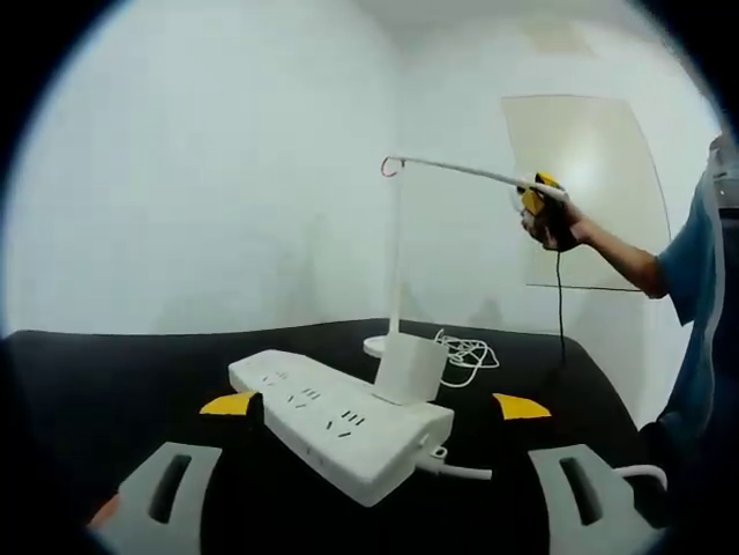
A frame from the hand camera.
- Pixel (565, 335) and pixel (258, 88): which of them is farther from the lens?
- pixel (565, 335)
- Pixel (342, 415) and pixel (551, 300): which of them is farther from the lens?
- pixel (551, 300)
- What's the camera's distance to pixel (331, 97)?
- 680 millimetres
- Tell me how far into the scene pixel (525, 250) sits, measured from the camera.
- 633 millimetres
